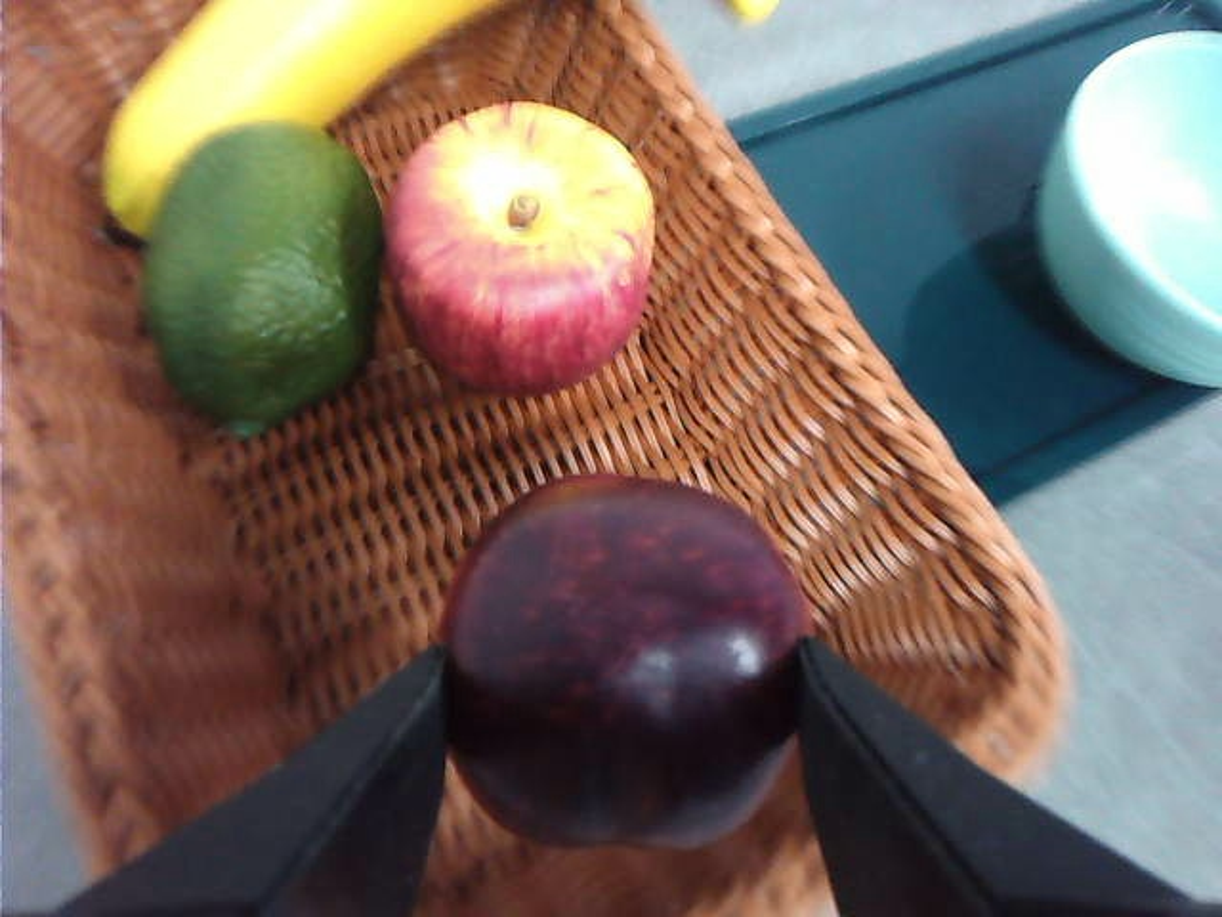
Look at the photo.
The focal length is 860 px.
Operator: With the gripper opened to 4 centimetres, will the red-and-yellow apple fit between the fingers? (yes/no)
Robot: no
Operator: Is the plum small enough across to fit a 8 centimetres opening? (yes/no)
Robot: yes
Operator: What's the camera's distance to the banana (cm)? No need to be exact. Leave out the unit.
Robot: 23
